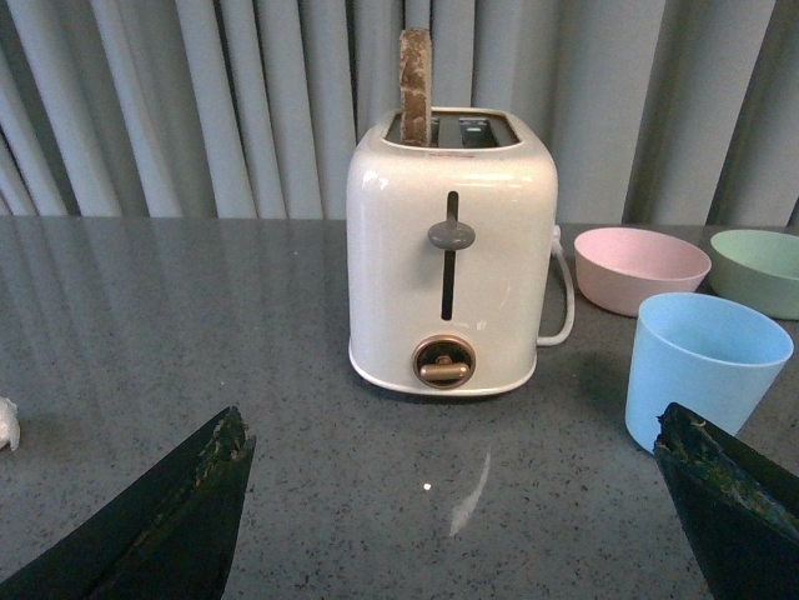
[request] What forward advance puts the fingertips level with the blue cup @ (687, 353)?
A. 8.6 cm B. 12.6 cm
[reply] B.
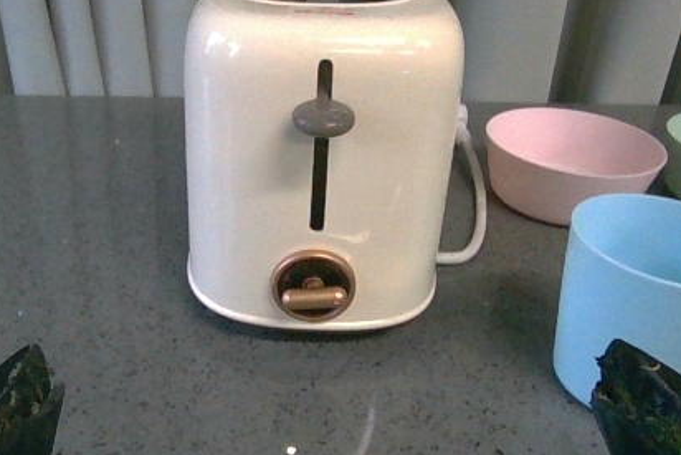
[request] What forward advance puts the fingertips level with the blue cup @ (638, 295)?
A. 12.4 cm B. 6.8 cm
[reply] A.
